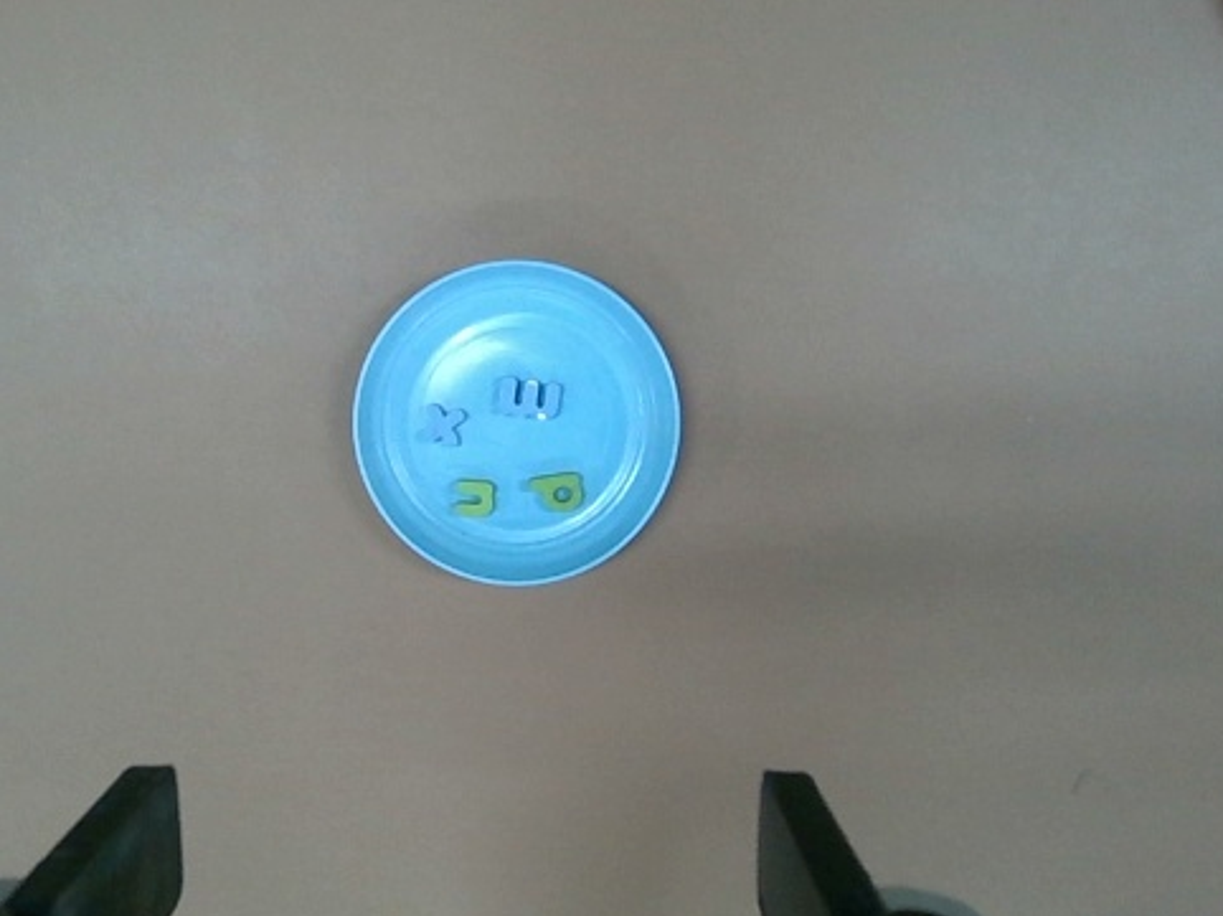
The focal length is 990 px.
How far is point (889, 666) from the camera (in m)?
0.647
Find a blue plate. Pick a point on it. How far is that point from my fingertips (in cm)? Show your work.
Where the fingertips would meet: pixel (469, 826), depth ≈ 16.4 cm
Blue plate: pixel (513, 404), depth ≈ 61.6 cm
Ahead = object depth - fingertip depth = 61.6 - 16.4 = 45.2 cm
Right of the fingertips ≈ 0.0 cm
Down from the fingertips ≈ -9.4 cm
Total distance = √(ahead² + right² + down²) = √(45.2² + 0.0² + (-9.4)²) = 46.2 cm
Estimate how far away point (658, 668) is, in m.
0.646
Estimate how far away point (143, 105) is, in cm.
59.8
